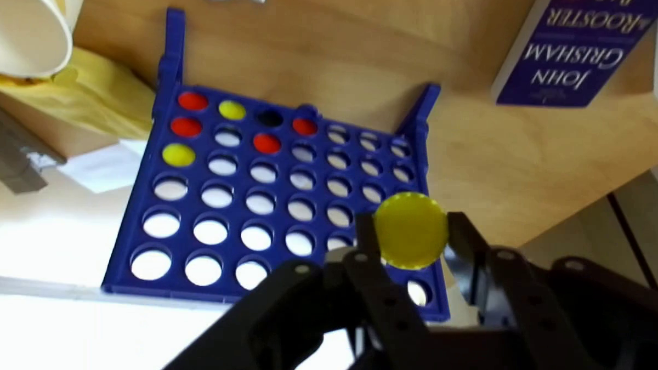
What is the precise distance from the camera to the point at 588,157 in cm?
52.0

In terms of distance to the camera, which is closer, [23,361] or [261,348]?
[261,348]

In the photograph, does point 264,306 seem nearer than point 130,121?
Yes

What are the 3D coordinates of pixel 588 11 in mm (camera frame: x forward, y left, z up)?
(322, -210, 141)

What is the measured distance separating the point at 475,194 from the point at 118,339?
0.656 meters

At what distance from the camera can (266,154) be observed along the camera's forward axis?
0.352 meters

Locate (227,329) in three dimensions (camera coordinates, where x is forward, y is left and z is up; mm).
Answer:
(93, 23, -34)

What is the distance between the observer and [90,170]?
550 mm

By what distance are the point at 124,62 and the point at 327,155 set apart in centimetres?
21.8

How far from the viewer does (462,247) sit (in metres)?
0.143

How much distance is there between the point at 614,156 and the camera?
51.9 centimetres

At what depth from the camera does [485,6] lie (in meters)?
0.346

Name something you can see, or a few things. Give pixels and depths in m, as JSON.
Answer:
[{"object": "yellow-green chip", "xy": [412, 228], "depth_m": 0.160}]

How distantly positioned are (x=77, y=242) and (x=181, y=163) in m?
0.555

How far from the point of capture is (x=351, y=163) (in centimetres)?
38.1

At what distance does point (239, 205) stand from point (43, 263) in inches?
26.16

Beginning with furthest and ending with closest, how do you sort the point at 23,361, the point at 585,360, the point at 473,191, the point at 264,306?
the point at 23,361 → the point at 473,191 → the point at 264,306 → the point at 585,360

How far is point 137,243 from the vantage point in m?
0.277
